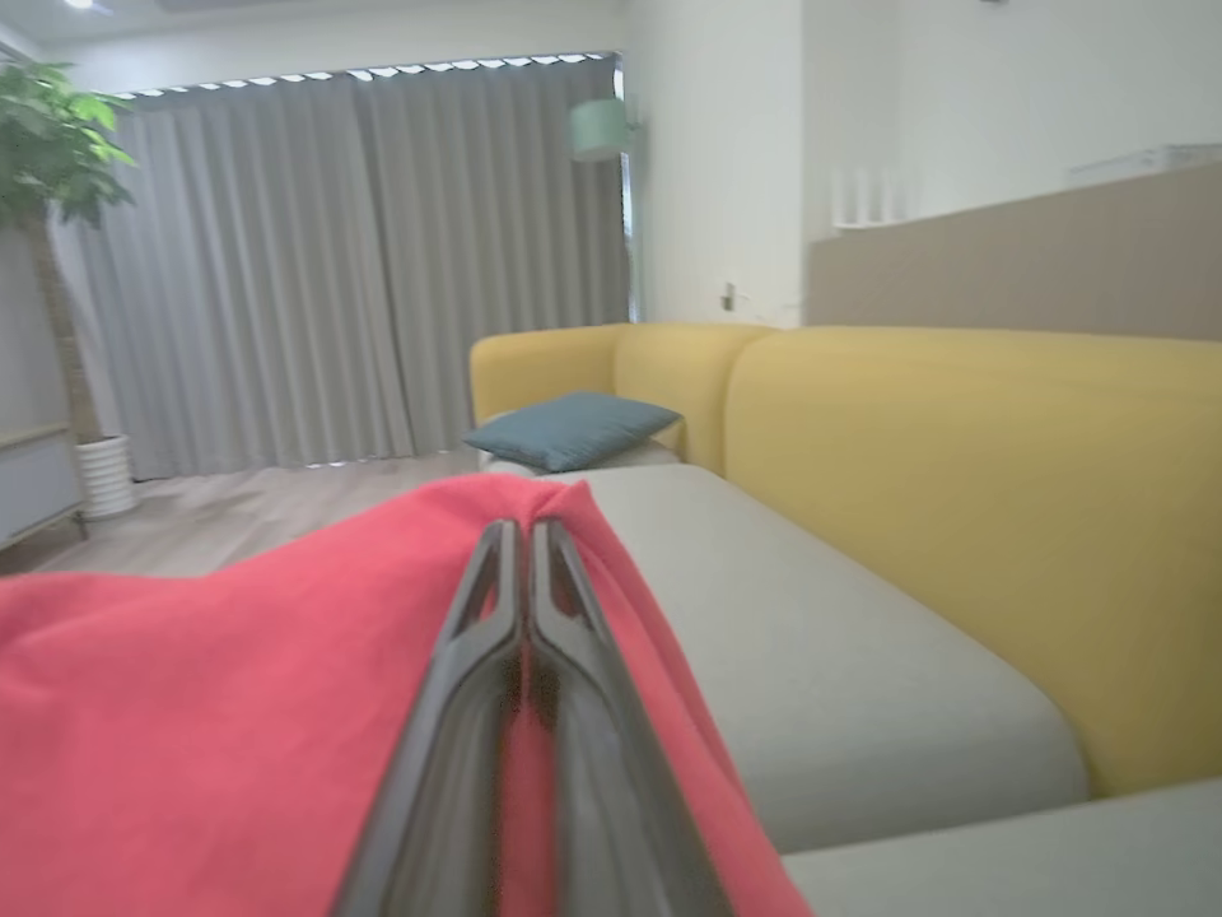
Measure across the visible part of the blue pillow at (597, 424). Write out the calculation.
Actual size ≈ 49.9 cm
Opposite edges: (496, 455), (659, 406)
Size in pixels = √((659 − 496)² + (455 − 406)²) = 170 px
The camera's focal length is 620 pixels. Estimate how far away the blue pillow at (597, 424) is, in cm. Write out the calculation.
Distance from the camera = focal length × actual size ÷ size in pixels = 620 × 49.9 ÷ 170 = 182.0 cm
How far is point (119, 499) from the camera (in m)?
2.94
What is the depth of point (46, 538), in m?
2.68
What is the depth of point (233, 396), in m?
3.60
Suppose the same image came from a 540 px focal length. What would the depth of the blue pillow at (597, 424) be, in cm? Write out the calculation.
Distance from the camera = focal length × actual size ÷ size in pixels = 540 × 49.9 ÷ 170 = 158.5 cm
